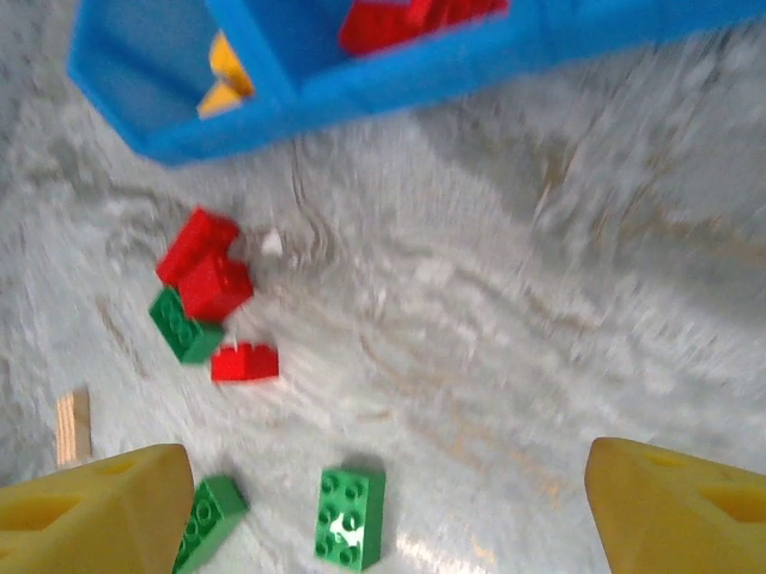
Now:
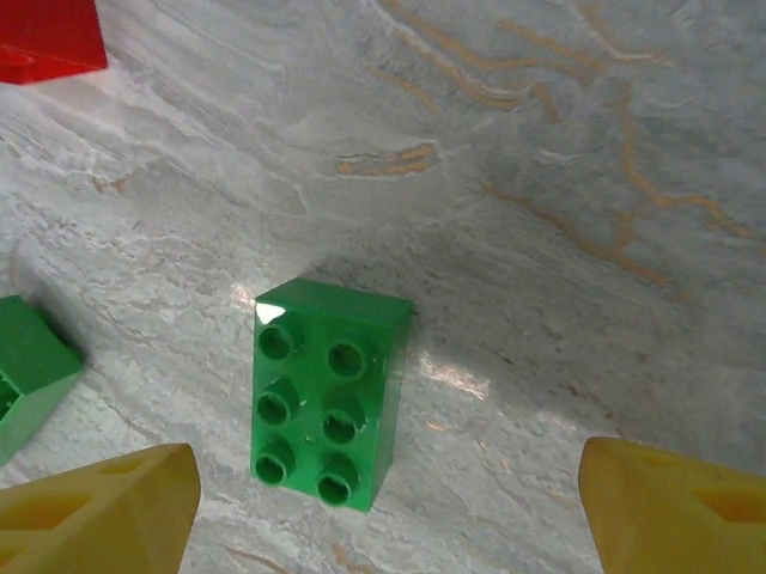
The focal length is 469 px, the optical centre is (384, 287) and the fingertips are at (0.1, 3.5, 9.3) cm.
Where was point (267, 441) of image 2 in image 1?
[321, 536]
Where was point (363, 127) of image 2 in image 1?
[366, 401]
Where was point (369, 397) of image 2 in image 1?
[360, 510]
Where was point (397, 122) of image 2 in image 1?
[378, 399]
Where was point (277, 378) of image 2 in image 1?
[326, 504]
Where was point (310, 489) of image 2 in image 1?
[336, 559]
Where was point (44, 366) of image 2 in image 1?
[232, 506]
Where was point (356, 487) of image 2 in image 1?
[354, 556]
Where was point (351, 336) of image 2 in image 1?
[353, 482]
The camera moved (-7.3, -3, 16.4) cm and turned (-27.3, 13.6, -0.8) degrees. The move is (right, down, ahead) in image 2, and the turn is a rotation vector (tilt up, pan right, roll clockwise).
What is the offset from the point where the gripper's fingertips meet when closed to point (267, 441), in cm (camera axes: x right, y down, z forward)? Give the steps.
Match in image 1: (321, 536)
Lens distortion: small
Corrected for the turn = (321, 536) rotated by (27.3, -13.6, 0.8) degrees = (213, 297)
Shift in y = 297 - 441 = -144 px
Pixels from centre = 297 - 287 = 10 px
Depth = (focal length × move down - pixels from centre × move ahead) / shift = (469 × (-3) - 10 × 16.4) / (-144) = (-1407 - 164) / (-144) = -1571 / (-144) = 10.9 cm
Right of the camera = (x - centre x) × depth / focal length = (267 - 384) × 10.9 / 469 = -2.7 cm
Down from the camera = (y - centre y) × depth / focal length = (441 - 287) × 10.9 / 469 = 3.6 cm
Offset = (right, down, depth) - fingertips = (-2.7, 3.6, 10.9) - (0.1, 3.5, 9.3) = (-2.8, 0.1, 1.6) cm
If I closed now, would that point be between the fingertips? maybe
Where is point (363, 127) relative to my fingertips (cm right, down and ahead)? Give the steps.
Match in image 1: (366, 401)
Lens distortion: small
Corrected for the turn = (366, 401) rotated by (27.3, -13.6, 0.8) degrees = (249, 171)
Shift in x = 249 - 363 = -114 px
Pixels from centre = 249 - 384 = -135 px
Depth = (focal length × move right - pixels from centre × move ahead) / shift = (469 × (-7.3) - (-135) × 16.4) / (-114) = (-3423.7 - (-2214)) / (-114) = -1209.7 / (-114) = 10.6 cm
Right of the camera = (x - centre x) × depth / focal length = (363 - 384) × 10.6 / 469 = -0.5 cm
Down from the camera = (y - centre y) × depth / focal length = (127 - 287) × 10.6 / 469 = -3.6 cm
Offset = (right, down, depth) - fingertips = (-0.5, -3.6, 10.6) - (0.1, 3.5, 9.3) = (-0.6, -7.1, 1.3) cm
If I closed now, would that point be between the fingertips? no
